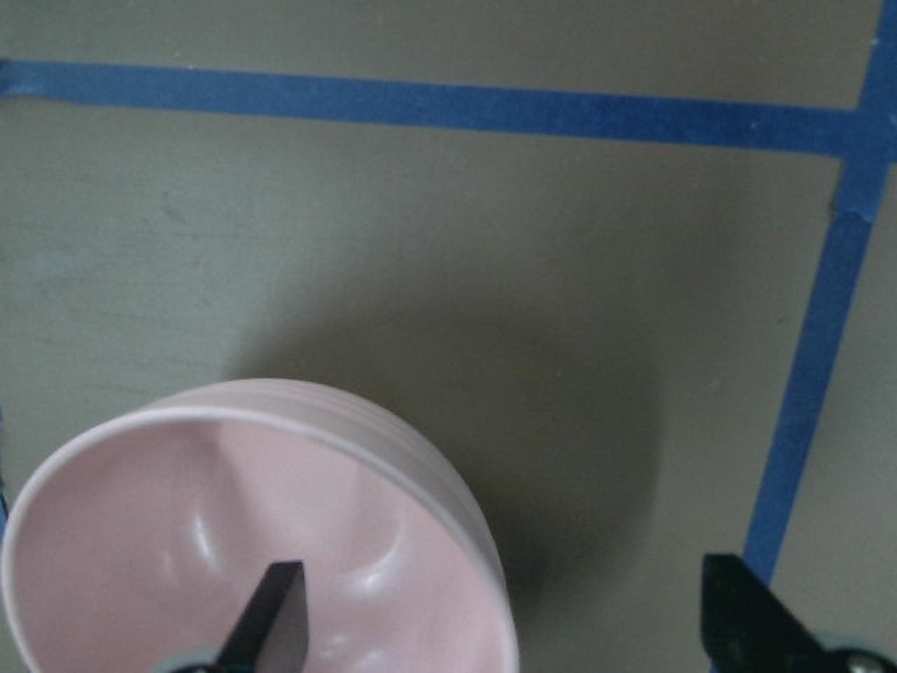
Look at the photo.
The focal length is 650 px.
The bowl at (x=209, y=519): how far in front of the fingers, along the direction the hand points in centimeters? 3.7
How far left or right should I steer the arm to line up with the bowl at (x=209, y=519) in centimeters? left 8.6
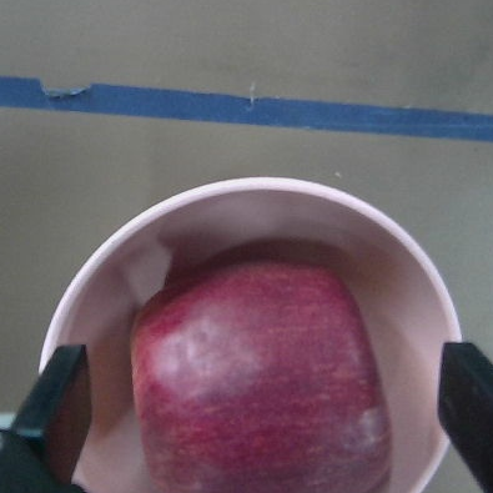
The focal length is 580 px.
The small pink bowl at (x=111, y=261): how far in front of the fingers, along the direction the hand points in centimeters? 1.7
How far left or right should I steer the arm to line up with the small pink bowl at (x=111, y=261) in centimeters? left 4.4
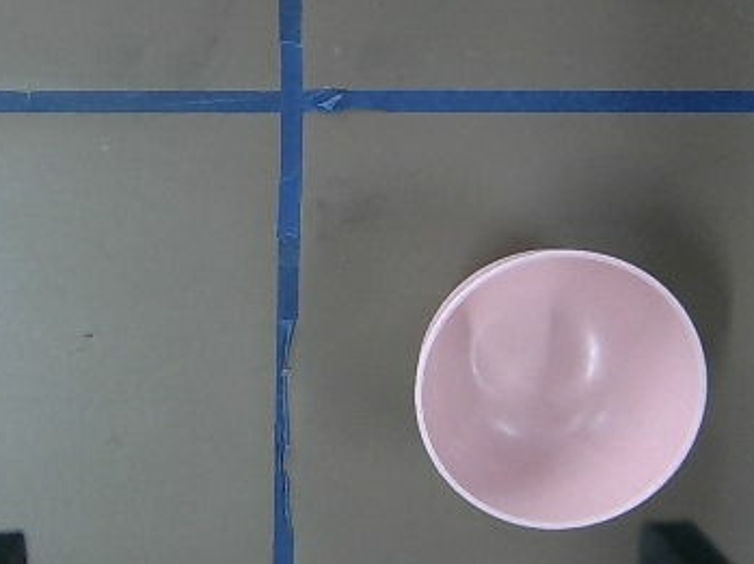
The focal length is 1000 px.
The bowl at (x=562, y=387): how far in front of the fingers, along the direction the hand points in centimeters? 30.3
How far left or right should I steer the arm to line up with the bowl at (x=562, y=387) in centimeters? right 12.9
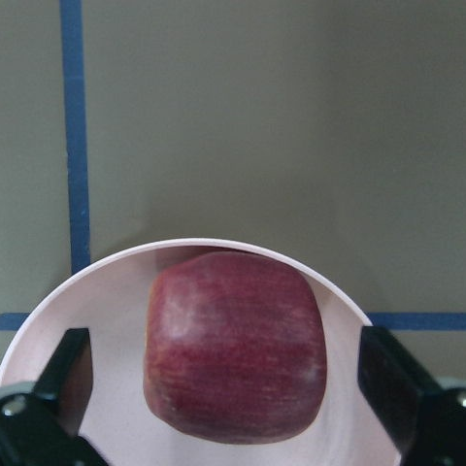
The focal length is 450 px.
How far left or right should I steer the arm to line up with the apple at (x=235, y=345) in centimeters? right 0.4
